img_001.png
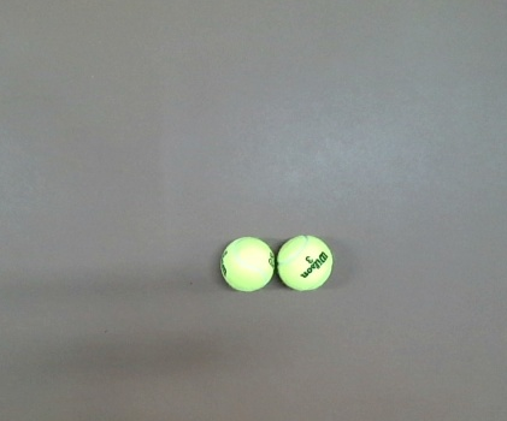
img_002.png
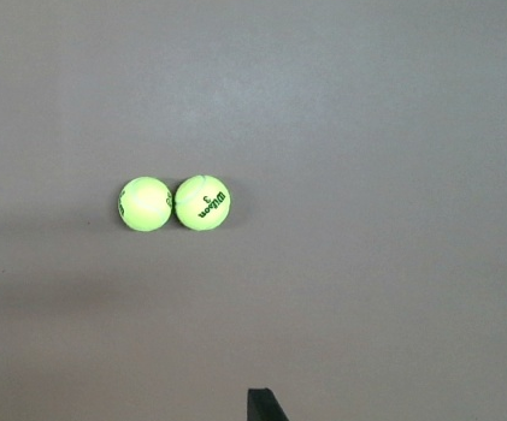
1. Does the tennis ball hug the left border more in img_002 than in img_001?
Yes
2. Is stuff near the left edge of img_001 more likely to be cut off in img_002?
Yes
